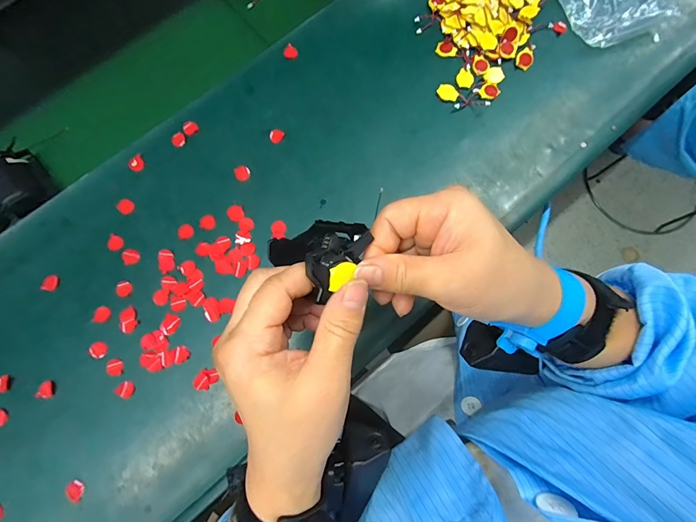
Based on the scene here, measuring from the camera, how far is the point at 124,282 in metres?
0.379

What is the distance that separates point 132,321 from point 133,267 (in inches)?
2.23

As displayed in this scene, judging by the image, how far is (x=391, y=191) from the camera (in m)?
0.399

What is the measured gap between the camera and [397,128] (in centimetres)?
41.5

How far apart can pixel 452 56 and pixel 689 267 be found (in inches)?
49.00

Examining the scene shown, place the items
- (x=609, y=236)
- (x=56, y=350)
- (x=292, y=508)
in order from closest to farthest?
(x=292, y=508) → (x=56, y=350) → (x=609, y=236)

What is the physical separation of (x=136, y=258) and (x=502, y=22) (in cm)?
50.7

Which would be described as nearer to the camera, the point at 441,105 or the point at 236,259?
the point at 236,259

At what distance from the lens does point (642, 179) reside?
3.844 feet

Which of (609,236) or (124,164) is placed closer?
(124,164)

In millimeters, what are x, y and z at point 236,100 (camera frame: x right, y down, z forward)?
(-132, -189, 423)

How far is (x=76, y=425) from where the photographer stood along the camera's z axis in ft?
1.156

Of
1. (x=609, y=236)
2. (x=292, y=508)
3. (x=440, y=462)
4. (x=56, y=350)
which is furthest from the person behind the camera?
(x=609, y=236)

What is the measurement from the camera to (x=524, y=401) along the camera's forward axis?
26.7 cm

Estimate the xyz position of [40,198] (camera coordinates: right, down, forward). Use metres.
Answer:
(-0.328, -0.067, 0.384)

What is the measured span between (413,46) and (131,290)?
43.0cm

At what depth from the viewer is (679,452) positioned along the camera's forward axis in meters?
0.195

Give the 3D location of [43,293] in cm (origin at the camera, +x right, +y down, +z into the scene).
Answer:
(-31.9, 3.4, 37.6)

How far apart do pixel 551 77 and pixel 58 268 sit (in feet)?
1.979

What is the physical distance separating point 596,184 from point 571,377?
1194mm

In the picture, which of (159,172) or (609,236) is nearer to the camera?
(159,172)

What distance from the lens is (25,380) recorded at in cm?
36.1

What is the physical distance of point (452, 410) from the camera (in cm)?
36.2
